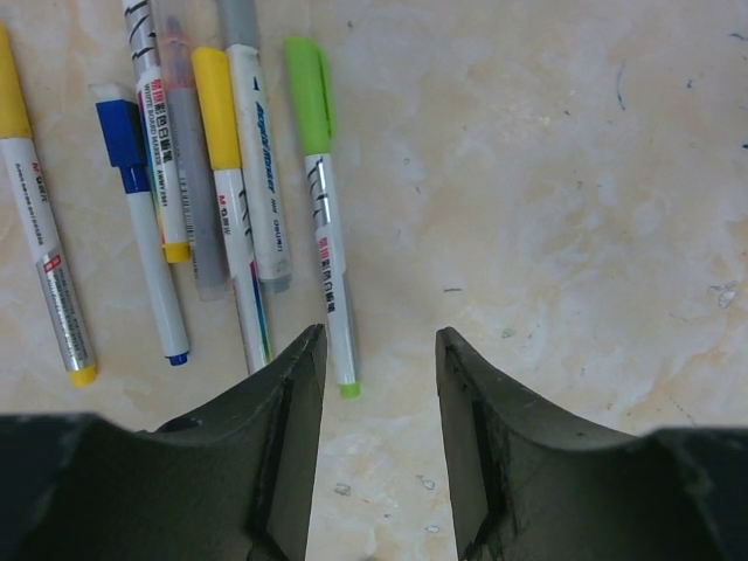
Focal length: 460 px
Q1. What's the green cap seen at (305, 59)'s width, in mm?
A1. 15 mm

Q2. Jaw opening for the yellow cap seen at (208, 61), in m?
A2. 0.011 m

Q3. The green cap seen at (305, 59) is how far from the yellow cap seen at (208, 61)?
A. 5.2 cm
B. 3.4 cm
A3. B. 3.4 cm

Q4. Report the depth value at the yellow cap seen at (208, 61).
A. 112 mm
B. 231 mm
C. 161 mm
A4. C. 161 mm

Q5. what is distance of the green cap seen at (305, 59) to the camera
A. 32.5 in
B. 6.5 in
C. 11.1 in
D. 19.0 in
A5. B. 6.5 in

